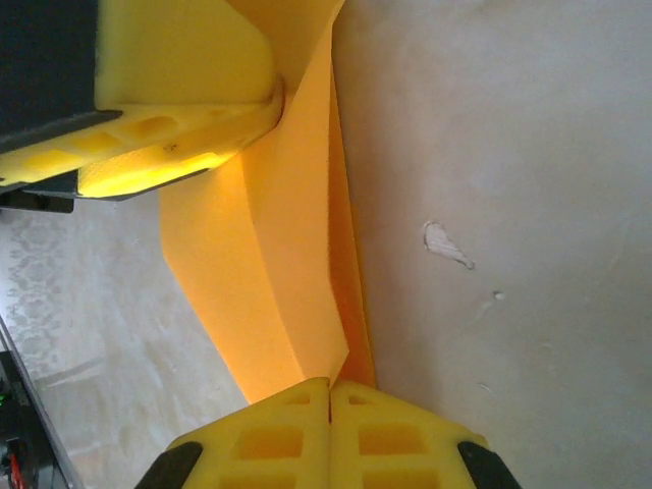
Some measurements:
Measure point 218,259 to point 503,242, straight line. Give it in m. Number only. 0.092
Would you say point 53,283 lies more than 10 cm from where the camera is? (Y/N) Y
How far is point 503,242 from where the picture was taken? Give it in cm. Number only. 7.2
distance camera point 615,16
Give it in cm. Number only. 6.0
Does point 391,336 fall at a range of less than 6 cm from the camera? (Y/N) N
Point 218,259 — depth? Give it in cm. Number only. 13.4
